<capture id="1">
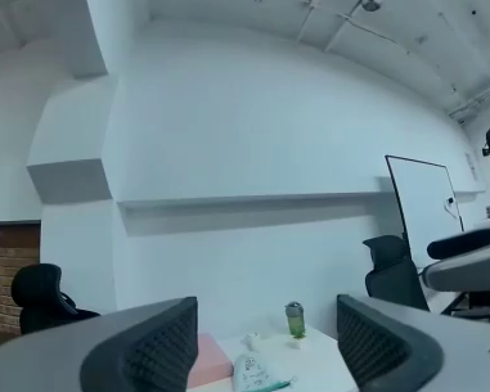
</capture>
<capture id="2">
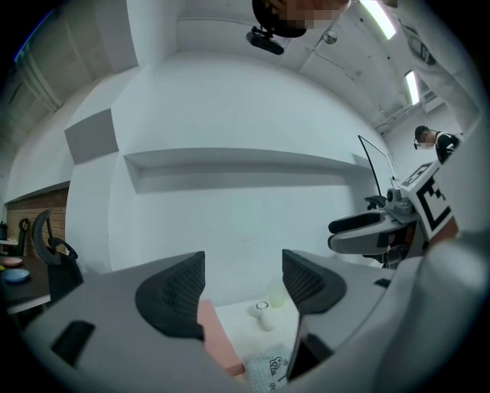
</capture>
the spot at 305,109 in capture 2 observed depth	80 centimetres
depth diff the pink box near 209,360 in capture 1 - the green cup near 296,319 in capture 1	-23 centimetres
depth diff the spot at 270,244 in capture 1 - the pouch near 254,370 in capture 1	63 centimetres
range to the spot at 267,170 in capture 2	73 centimetres
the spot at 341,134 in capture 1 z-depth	135 centimetres
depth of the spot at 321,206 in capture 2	77 centimetres
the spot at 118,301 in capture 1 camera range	73 centimetres
